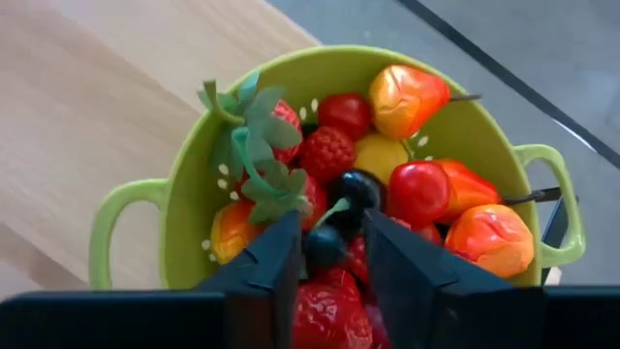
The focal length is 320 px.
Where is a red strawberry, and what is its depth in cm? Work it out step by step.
Position in the image: (327, 151)
Edge pixels: (309, 136), (343, 170)
Size in pixels = √((343 - 309)² + (170 - 136)²) = 48 px
Real size ≈ 2.0 cm
Depth = focal length · real size / size in pixels = 320 · 2.0 / 48 = 13.3 cm
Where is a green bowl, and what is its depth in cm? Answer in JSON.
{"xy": [317, 72], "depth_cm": 13.4}
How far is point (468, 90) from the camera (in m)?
1.455
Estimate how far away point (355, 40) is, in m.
1.394
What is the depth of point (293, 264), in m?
0.085
